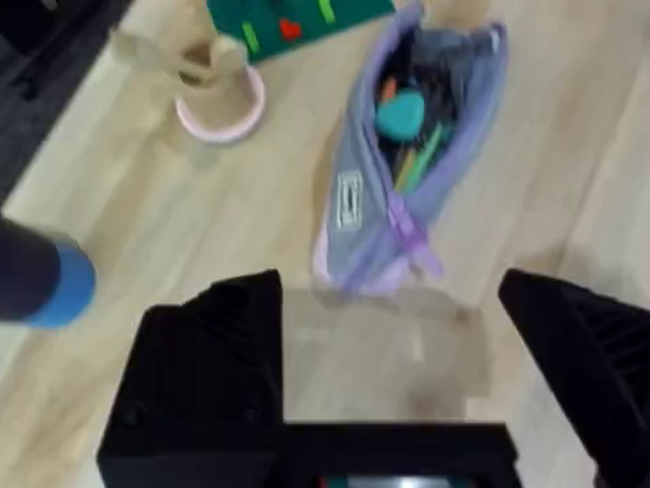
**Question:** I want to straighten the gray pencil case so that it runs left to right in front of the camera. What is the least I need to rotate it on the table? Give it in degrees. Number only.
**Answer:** 73

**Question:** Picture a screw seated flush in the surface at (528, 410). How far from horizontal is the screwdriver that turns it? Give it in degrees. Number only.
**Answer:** 90

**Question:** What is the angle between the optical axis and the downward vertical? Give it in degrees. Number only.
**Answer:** 14

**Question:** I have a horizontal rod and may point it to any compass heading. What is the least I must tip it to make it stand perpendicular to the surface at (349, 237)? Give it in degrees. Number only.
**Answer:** 34

